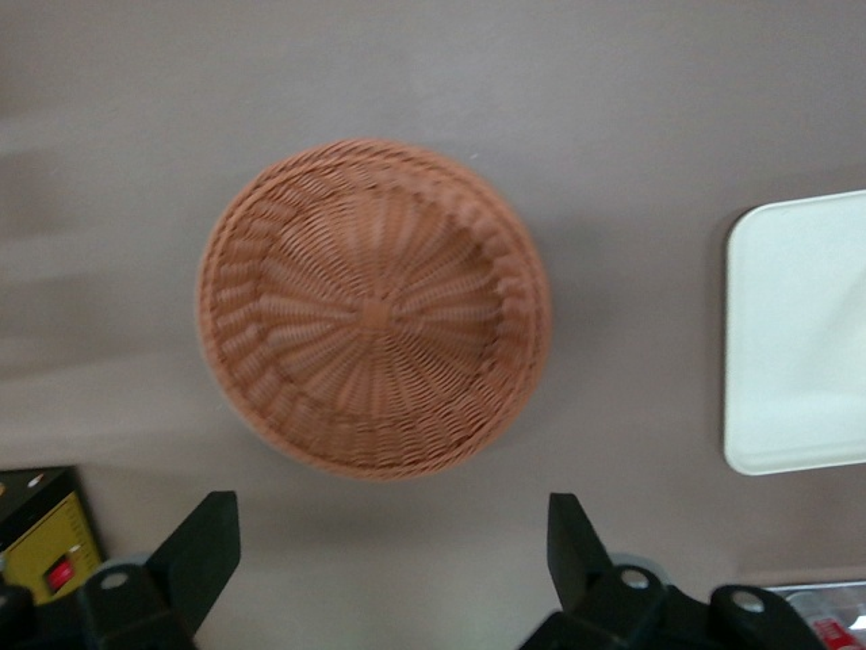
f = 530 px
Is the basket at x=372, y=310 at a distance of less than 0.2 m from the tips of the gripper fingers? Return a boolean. false
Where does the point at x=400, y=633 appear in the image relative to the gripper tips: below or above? below
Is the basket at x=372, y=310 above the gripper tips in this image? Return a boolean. true
